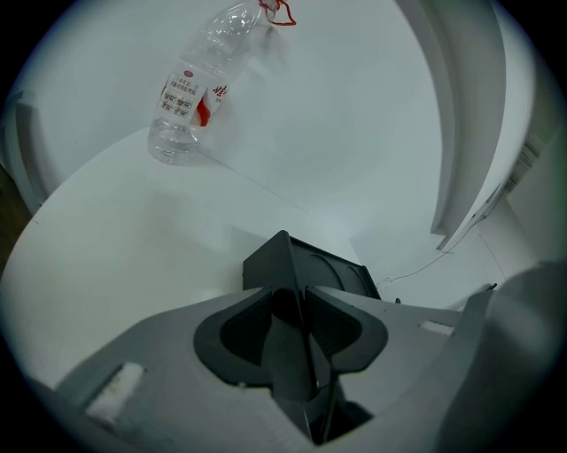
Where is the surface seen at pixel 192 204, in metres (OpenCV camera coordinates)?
(-0.127, -0.028, 0.163)

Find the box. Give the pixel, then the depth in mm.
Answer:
[337, 274], 153 mm

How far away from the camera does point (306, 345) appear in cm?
7.4

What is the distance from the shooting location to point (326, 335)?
0.220 feet

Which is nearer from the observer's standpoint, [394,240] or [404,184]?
[404,184]

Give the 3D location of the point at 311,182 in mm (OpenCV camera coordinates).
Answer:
(70, -111, 337)

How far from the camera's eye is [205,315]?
5.3 centimetres

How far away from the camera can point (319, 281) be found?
128 mm

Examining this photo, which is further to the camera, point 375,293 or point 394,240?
point 394,240

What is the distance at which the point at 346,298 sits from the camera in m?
0.072

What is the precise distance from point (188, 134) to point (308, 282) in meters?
0.268

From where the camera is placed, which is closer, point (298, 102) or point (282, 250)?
point (282, 250)

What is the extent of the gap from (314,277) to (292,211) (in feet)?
0.818

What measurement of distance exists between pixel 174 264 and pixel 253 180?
0.813 feet

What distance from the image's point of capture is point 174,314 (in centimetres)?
4.8

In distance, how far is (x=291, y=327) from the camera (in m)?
0.087

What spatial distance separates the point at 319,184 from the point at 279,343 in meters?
0.344

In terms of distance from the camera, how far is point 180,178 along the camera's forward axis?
0.168 meters
